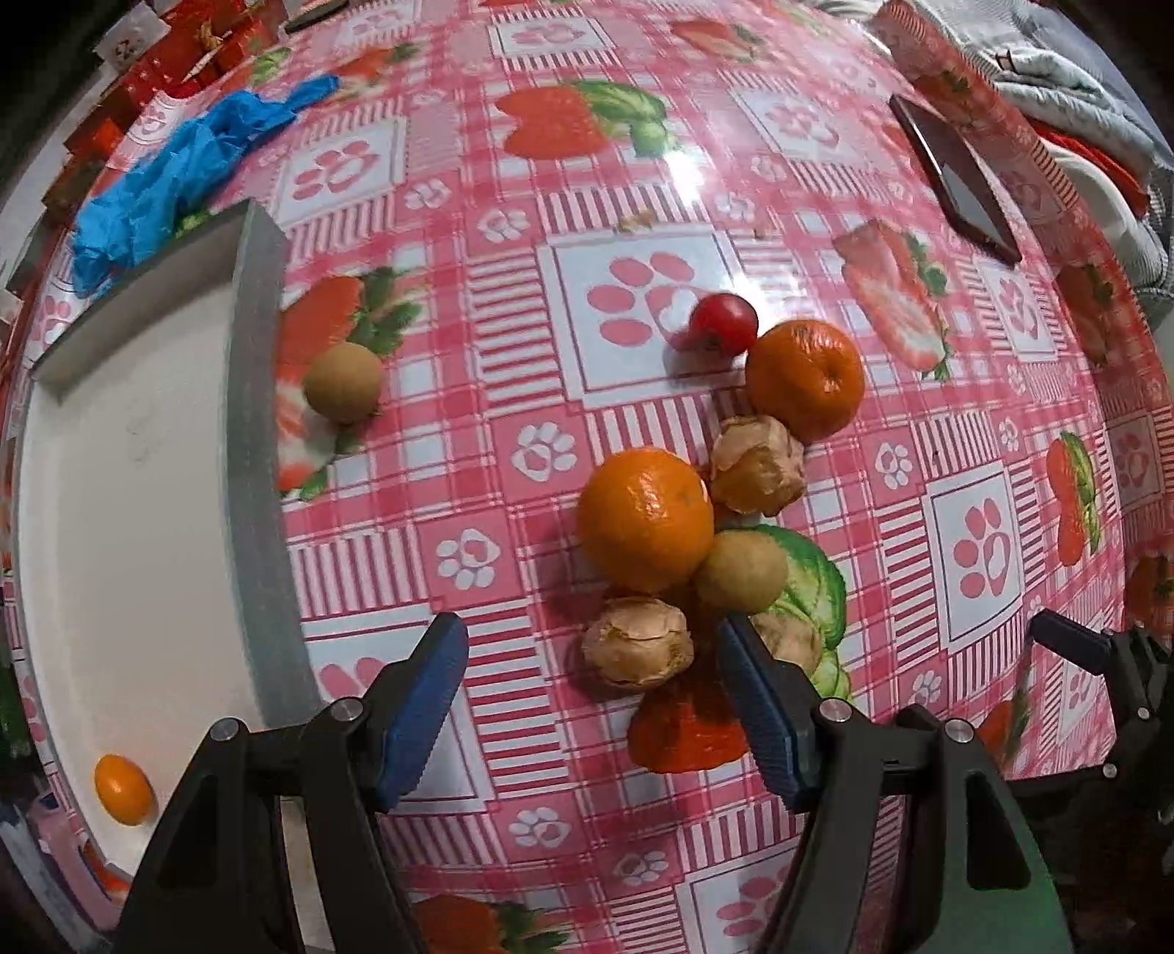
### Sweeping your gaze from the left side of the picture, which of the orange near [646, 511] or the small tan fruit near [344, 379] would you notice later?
the orange

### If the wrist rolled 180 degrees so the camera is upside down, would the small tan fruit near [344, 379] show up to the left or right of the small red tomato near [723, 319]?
right

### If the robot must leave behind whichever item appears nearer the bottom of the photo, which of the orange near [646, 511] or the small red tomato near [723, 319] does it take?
the small red tomato

